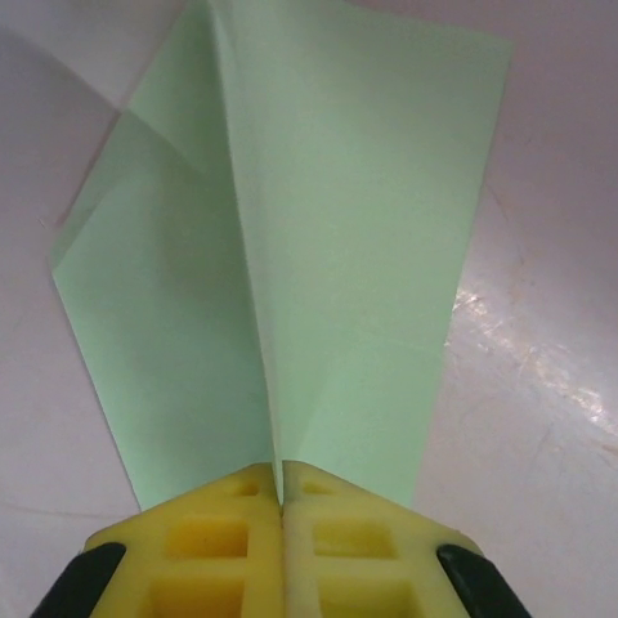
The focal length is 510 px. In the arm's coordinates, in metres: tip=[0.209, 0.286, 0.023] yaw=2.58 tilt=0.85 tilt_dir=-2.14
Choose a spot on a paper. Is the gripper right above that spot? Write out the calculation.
Paper: at (341, 232)
Spot straight below the gripper: (280, 492)
Error right in the image ≈ 0.015 m
Error up in the image ≈ 0.060 m
Image right, in the arm's axes = (cos(yaw), sin(yaw)) = (cos(2.58), sin(2.58)) = (-0.846, 0.533)
Image up, in the arm's axes = (-sin(yaw), cos(yaw)) = (-0.533, -0.846)
Move = error right × image right + error up × image up = 0.015 × (-0.846, 0.533) + 0.060 × (-0.533, -0.846) = (-0.045, -0.043) m
Goal = tip + move = (0.209, 0.286) + (-0.045, -0.043) = (0.164, 0.243) m
Length of the move = √((-0.045)² + (-0.043)²) = 0.062 m
Lined up (within 0.02 m)? 0.062 ≥ 0.02, so no
